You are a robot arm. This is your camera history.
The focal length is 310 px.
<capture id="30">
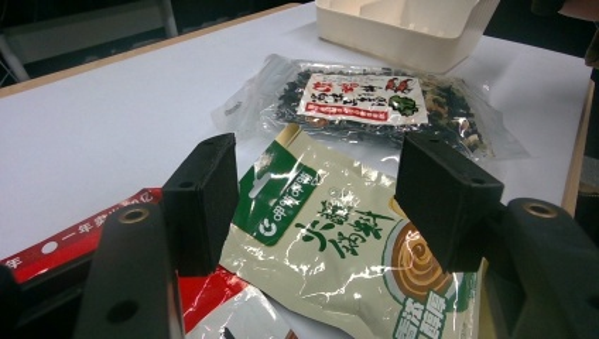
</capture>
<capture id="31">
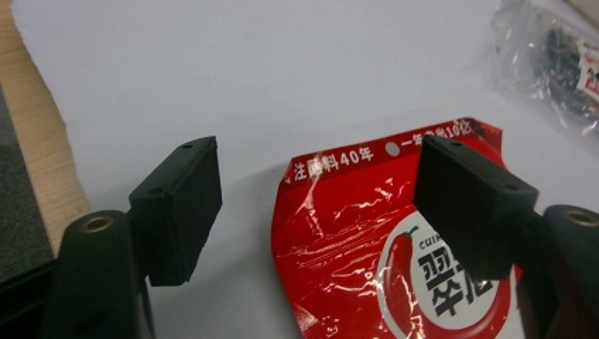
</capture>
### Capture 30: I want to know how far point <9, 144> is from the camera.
27.4 centimetres

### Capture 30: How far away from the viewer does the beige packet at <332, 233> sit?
20.6 centimetres

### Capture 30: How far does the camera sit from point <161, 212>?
7.6 centimetres

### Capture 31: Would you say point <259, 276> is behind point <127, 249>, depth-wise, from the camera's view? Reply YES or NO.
YES

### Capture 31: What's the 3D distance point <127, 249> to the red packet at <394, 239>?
11.1 centimetres

